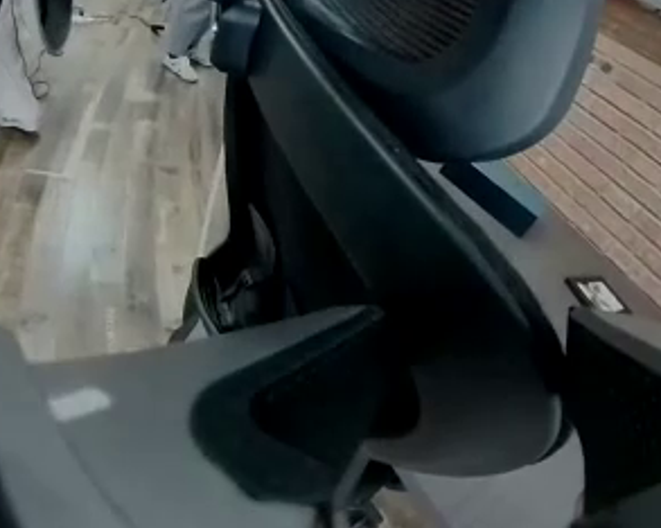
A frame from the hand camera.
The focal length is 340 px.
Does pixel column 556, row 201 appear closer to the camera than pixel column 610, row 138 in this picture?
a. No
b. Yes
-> a.
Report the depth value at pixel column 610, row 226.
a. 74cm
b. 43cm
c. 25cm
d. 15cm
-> a.
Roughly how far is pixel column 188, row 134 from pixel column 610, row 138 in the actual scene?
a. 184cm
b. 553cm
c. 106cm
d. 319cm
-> a.
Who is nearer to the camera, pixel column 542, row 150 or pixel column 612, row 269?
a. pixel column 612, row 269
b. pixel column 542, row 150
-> a.
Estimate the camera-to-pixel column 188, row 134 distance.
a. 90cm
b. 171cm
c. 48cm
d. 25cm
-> b.
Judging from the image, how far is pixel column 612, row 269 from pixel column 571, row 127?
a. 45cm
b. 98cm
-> a.
